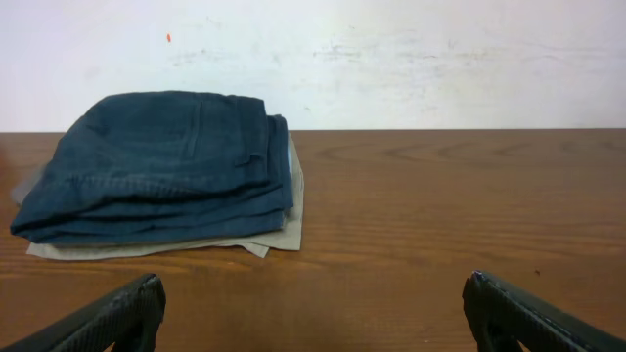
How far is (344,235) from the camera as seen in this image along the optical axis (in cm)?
36.1

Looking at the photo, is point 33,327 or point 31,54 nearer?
point 33,327

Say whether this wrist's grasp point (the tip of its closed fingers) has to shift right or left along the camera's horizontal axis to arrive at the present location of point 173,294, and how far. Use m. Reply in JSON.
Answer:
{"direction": "left", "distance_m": 0.128}

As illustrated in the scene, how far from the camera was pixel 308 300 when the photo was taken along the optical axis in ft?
0.936

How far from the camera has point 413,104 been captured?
0.590 meters

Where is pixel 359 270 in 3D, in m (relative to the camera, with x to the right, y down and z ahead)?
(0.044, 0.093, 0.317)

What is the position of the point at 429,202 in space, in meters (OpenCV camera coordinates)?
(0.150, 0.034, 0.417)

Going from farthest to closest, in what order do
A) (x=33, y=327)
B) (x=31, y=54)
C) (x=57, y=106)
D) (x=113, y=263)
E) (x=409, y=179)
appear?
1. (x=57, y=106)
2. (x=31, y=54)
3. (x=409, y=179)
4. (x=113, y=263)
5. (x=33, y=327)

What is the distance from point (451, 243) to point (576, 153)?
390 mm

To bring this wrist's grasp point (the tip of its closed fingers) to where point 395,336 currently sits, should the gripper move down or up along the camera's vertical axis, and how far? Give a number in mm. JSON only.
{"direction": "down", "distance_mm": 97}

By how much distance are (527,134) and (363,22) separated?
1.292 ft

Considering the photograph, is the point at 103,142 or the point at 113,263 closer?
the point at 113,263

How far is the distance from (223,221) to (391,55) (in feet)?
1.324

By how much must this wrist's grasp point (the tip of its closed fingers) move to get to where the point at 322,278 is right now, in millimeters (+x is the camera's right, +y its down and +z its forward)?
(7, 65, 212)

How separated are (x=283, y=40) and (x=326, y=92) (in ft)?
0.372

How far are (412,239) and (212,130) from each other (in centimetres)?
27.7

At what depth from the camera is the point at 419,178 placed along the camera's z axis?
0.470m

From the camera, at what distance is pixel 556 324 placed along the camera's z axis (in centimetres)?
6.5

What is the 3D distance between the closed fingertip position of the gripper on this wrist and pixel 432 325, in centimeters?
21.9

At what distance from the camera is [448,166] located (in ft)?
1.643

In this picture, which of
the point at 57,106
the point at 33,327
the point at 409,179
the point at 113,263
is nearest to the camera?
the point at 33,327

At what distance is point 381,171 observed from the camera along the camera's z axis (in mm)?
484

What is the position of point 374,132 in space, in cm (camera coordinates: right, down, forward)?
(11.1, -8.4, 60.7)

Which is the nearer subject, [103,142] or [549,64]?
[103,142]

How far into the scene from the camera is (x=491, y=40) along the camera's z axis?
21.25 inches

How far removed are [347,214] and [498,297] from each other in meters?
0.314

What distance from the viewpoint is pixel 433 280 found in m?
0.308
